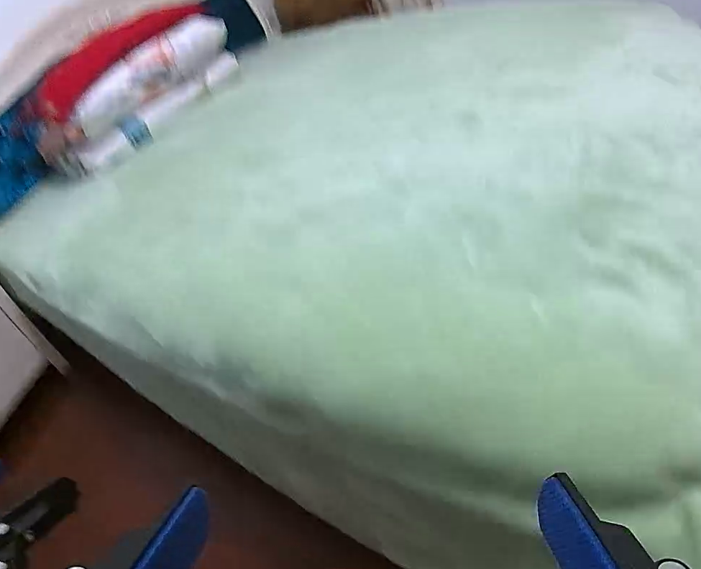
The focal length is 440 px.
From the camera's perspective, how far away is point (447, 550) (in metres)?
0.239

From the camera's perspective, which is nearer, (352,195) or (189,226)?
(352,195)

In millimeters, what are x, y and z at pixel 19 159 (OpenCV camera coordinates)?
(-1243, -544, 1289)

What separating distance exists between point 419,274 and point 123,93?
50.71 inches

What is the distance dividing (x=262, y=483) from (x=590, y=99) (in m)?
0.809

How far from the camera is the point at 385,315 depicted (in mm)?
243

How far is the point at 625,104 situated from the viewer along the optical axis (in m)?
0.385

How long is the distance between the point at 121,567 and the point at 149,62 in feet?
4.894

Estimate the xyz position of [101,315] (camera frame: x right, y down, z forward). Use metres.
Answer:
(-0.293, 0.024, 0.463)

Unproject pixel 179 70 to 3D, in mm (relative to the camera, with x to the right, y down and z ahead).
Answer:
(-562, -732, 1273)

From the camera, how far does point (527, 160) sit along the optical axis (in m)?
0.325

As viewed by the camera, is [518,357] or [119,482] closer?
[518,357]

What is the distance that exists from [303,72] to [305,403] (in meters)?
1.009

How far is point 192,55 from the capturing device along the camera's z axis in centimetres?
128.4

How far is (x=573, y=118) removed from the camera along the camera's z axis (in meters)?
0.382

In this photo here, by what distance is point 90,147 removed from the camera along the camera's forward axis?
1.138m

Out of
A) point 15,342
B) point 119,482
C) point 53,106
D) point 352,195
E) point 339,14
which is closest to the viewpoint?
point 352,195

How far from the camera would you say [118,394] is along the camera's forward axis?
113.4 centimetres

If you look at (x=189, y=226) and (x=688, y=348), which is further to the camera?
(x=189, y=226)

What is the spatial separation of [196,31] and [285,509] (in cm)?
146.0

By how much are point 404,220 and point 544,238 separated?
0.100 m

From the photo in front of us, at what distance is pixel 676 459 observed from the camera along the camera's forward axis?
14.1 cm

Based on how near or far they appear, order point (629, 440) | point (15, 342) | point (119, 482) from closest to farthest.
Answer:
point (629, 440), point (119, 482), point (15, 342)
